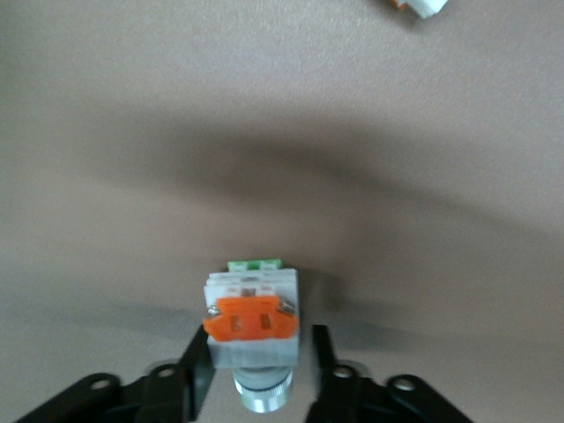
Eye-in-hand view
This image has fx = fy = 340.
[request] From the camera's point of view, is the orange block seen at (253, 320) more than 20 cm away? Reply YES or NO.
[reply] NO.
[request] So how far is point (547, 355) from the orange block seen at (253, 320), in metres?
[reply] Approx. 0.148 m.
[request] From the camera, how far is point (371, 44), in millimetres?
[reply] Approx. 117 mm.
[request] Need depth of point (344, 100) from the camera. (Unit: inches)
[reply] Approx. 4.9 in.
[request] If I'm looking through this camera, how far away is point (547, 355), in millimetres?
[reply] Approx. 166 mm.
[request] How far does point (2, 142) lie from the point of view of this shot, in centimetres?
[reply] Approx. 13.1 cm.
